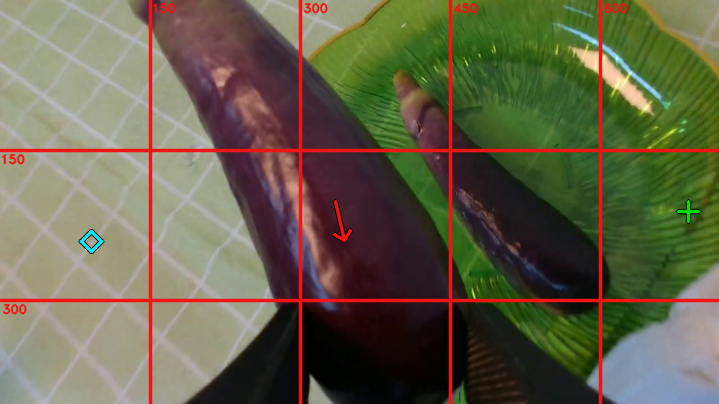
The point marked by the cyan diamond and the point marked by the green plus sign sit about 41 cm from each other.
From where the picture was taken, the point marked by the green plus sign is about 27 cm away.
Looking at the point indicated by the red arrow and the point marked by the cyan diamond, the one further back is the point marked by the cyan diamond.
